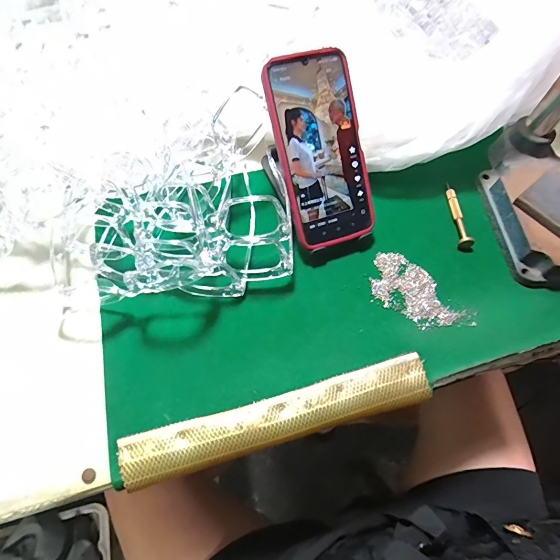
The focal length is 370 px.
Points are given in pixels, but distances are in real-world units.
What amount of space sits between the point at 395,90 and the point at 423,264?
350mm

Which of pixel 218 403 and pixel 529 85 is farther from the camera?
pixel 529 85

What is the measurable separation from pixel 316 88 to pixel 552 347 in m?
0.322

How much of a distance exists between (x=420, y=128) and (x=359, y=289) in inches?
14.21

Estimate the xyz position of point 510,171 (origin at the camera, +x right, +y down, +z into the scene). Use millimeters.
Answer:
(255, -120, 405)

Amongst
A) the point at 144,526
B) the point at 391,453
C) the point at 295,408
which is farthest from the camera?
the point at 391,453

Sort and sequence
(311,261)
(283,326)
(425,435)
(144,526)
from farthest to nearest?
(425,435)
(144,526)
(311,261)
(283,326)

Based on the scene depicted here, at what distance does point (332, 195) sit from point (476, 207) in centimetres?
18.6

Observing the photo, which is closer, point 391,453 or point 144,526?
point 144,526

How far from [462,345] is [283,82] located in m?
0.283

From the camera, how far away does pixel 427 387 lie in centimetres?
31.6

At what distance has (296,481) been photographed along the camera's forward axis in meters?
0.957

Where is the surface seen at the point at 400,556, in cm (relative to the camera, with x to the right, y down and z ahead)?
(7.4, 16.9, 22.4)

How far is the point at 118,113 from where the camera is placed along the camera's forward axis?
41.6 cm

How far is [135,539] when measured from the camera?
0.428 meters

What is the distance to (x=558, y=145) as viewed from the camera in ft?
1.565

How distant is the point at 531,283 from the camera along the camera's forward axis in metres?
0.364

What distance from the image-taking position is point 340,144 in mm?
346

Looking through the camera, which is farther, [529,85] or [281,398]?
[529,85]

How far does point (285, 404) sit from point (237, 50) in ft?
1.511

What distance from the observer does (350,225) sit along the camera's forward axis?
362 mm

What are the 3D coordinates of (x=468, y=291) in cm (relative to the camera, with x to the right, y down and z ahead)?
(18.6, 1.1, 36.4)

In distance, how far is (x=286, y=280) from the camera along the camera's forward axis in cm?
35.8
